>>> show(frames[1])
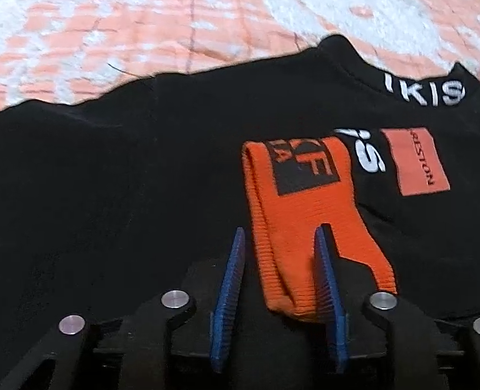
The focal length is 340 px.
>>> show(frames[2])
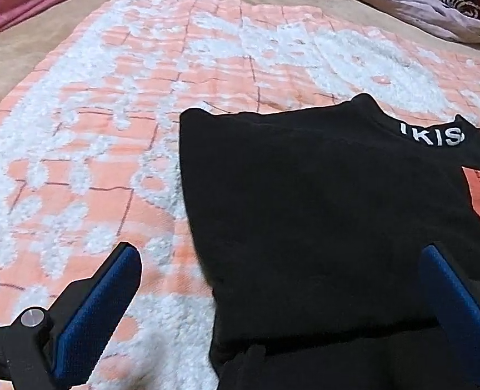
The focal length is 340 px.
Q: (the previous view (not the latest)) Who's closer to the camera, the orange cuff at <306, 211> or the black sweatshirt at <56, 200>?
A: black sweatshirt
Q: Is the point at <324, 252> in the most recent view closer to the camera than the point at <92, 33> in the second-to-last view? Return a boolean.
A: true
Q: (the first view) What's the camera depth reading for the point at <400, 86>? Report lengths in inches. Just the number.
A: 8.3
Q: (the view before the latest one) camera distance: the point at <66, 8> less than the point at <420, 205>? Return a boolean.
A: false
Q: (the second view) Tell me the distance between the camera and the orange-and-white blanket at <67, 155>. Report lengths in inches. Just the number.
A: 8.6
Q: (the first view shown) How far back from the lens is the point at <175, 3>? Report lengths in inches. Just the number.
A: 9.6
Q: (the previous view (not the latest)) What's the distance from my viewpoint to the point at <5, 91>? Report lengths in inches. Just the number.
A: 6.7
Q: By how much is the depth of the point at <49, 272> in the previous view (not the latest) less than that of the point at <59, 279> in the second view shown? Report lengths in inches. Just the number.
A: 1.7
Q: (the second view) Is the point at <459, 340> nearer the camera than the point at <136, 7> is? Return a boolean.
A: true
